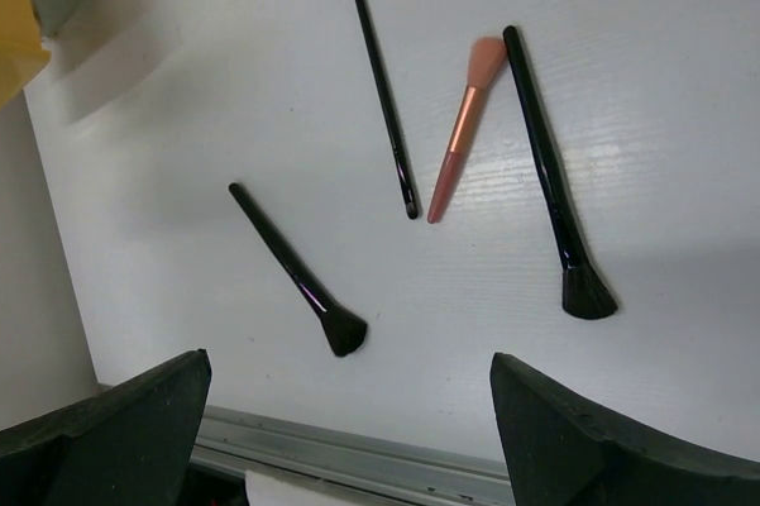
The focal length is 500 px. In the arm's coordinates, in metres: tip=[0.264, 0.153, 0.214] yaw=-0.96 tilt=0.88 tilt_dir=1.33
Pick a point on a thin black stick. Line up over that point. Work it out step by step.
Thin black stick: at (387, 106)
Spot straight below the gripper: (559, 268)
Gap right in the picture ~ -0.123 m
Gap up in the picture ~ 0.098 m
Picture right, in the arm's axes = (cos(yaw), sin(yaw)) = (cos(-0.96), sin(-0.96)) = (0.574, -0.819)
Picture up, in the arm's axes = (-sin(yaw), cos(yaw)) = (0.819, 0.574)
Move = gap right * picture right + gap up * picture up = -0.123 * (0.574, -0.819) + 0.098 * (0.819, 0.574) = (0.010, 0.157) m
Target = tip + move = (0.264, 0.153) + (0.010, 0.157) = (0.274, 0.310) m
Distance to move = sqrt(0.010**2 + 0.157**2) = 0.157 m
Already lined up (within 0.02 m)? 0.157 >= 0.02, so no
